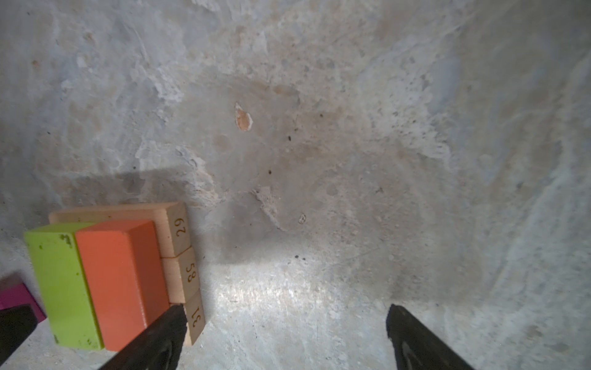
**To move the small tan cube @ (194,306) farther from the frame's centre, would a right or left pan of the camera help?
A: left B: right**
B

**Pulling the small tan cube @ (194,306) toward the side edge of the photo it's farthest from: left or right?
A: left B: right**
B

